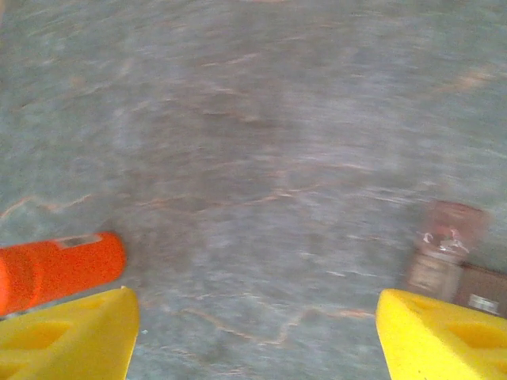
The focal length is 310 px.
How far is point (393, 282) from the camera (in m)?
0.217
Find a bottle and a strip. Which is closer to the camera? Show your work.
Bottle: pixel (59, 271), depth ≈ 25.3 cm
Strip: pixel (451, 260), depth ≈ 20.4 cm
Comparison: 20.4 < 25.3
Answer: strip
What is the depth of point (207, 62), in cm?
27.9
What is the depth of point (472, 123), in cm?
19.9
